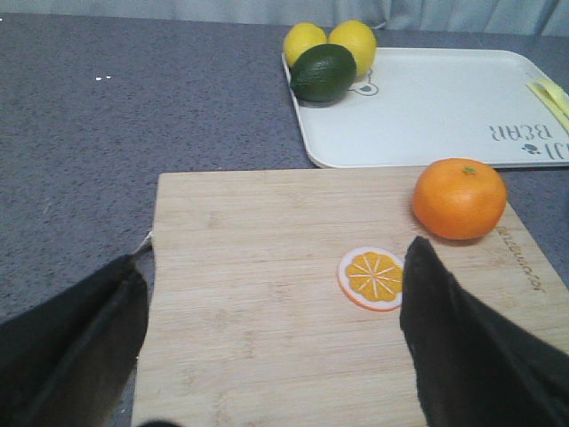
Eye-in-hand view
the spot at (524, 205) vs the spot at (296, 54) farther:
spot at (296, 54)
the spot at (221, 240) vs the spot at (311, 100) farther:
spot at (311, 100)
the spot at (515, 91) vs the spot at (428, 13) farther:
spot at (428, 13)
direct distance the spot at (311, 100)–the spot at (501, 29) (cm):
46
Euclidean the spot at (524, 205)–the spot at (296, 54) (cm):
31
